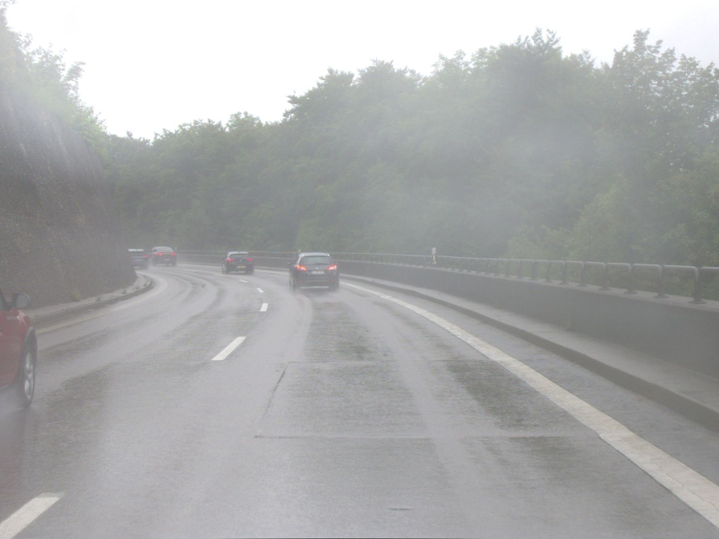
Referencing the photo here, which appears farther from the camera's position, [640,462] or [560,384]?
[560,384]

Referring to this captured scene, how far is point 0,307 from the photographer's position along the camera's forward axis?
42.9 ft

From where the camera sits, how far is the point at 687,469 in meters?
10.7

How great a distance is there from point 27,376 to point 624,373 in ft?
23.2

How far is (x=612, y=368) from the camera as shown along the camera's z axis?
18.1m

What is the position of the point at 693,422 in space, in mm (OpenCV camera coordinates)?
(2896, 1323, 13408)

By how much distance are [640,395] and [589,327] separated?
28.3 ft

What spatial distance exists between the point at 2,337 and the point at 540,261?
48.9 m

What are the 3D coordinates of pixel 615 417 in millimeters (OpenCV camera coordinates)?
(2290, 1311, 13822)

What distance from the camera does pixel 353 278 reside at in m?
58.0

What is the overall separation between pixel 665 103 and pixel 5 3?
19810 millimetres

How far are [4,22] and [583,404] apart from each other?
30204 mm

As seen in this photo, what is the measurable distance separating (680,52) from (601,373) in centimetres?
2707

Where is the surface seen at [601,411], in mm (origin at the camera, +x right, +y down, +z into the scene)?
(2263, 1318, 14438)

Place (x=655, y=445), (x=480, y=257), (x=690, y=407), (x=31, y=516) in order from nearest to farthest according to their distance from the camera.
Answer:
(x=31, y=516), (x=655, y=445), (x=690, y=407), (x=480, y=257)

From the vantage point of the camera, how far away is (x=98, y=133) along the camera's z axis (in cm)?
6444

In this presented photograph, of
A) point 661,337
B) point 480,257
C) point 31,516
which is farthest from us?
point 480,257

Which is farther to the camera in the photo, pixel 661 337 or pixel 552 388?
pixel 661 337

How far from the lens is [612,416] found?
1394cm

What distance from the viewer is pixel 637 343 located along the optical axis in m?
20.6

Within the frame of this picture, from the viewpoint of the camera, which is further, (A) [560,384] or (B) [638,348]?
(B) [638,348]

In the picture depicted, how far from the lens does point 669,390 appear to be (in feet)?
49.6

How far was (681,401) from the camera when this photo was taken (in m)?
14.4
